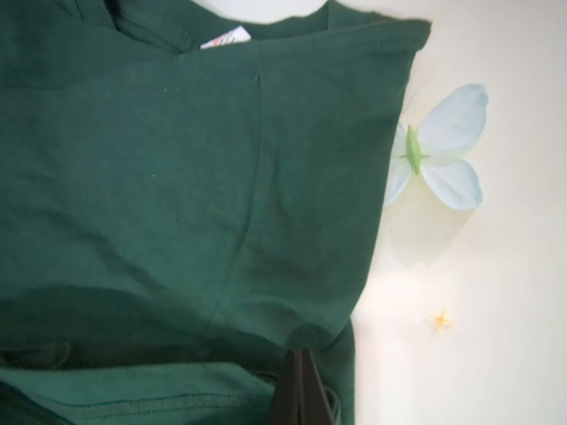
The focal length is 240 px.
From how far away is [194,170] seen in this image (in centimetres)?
16.2

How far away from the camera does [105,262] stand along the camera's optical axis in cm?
15.8

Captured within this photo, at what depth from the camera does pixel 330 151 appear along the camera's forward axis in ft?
0.513

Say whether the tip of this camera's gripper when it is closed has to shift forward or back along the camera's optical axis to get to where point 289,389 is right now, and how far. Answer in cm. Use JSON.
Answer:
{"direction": "back", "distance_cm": 2.4}

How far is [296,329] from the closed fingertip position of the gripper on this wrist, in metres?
0.050

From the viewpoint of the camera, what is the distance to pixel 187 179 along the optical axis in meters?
0.161

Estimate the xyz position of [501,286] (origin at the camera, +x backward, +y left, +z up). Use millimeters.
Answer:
(-152, -149, -47)

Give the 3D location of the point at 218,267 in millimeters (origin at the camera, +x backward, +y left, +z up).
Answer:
(-151, 40, -32)

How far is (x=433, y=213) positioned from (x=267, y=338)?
5.30 inches

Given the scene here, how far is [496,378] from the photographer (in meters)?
0.146

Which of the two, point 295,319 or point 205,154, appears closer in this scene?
point 295,319

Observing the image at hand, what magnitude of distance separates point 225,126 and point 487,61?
19.6 cm

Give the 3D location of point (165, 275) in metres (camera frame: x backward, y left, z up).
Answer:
(-0.154, 0.074, -0.037)

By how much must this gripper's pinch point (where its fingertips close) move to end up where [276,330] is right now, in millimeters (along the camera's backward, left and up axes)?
(-49, 10, -13)

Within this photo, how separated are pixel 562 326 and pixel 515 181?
0.097 metres

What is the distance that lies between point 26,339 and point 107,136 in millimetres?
127

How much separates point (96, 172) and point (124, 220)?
3.7cm

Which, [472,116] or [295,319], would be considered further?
[472,116]

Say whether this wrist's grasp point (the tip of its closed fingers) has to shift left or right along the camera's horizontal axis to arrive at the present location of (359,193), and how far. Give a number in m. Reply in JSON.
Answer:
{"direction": "right", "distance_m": 0.044}

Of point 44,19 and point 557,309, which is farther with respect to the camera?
point 44,19

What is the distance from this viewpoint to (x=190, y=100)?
0.553ft

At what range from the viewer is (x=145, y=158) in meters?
0.166

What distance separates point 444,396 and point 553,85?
0.222 meters

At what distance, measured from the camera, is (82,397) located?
0.127 meters

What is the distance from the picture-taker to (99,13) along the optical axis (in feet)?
0.589
